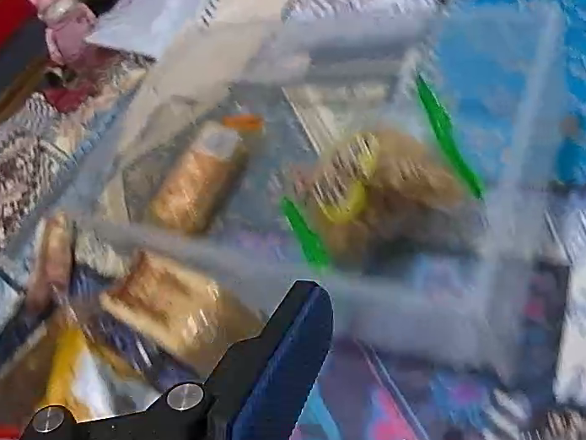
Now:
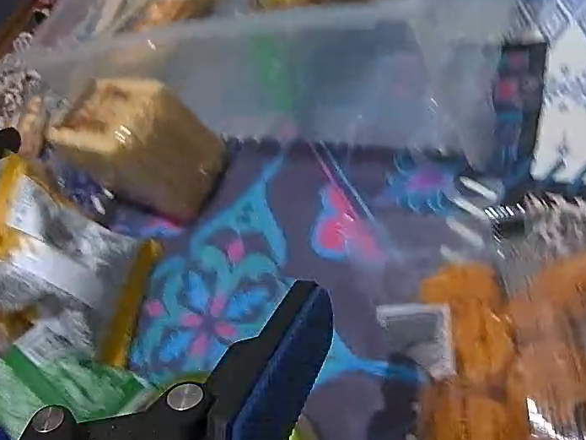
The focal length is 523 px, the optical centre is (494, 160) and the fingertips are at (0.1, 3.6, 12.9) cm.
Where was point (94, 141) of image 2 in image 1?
[156, 331]
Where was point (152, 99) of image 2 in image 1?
[213, 302]
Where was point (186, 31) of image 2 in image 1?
[251, 261]
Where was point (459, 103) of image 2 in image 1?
[493, 323]
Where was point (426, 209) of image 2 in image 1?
[466, 422]
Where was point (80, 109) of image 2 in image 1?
[134, 284]
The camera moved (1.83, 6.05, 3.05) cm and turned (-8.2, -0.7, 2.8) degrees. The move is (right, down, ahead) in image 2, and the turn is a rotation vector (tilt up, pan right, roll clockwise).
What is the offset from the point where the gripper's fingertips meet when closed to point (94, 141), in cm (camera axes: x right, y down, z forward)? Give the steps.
Same point in image 1: (156, 331)
Lens distortion: too large to triangulate
Estimated depth ≈ 16.0 cm
Right of the camera ≈ -15.7 cm
Down from the camera ≈ -0.8 cm
From the fingertips = (right, down, depth) - fingertips = (-15.7, -0.8, 16.0) - (0.1, 3.6, 12.9) = (-15.8, -4.4, 3.1) cm
Is that point where the fingertips would close? no
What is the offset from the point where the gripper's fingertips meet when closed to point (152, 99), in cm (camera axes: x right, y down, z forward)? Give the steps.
Same point in image 1: (213, 302)
Lens distortion: too large to triangulate
Estimated depth ≈ 16.8 cm
Right of the camera ≈ -13.1 cm
Down from the camera ≈ -2.4 cm
From the fingertips = (right, down, depth) - fingertips = (-13.1, -2.4, 16.8) - (0.1, 3.6, 12.9) = (-13.2, -6.0, 3.9) cm
Is that point where the fingertips would close? no
